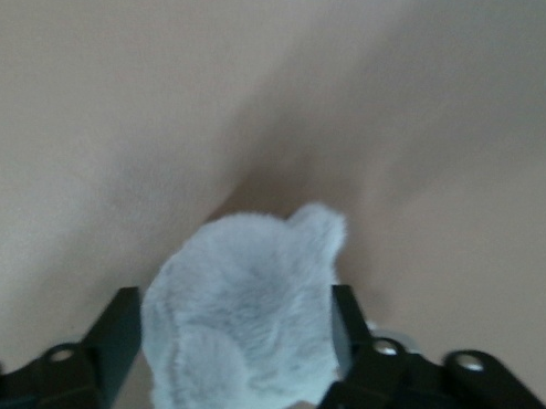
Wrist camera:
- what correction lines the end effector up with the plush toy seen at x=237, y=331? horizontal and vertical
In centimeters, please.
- The offset is 0.1 centimetres right and 0.7 centimetres down.
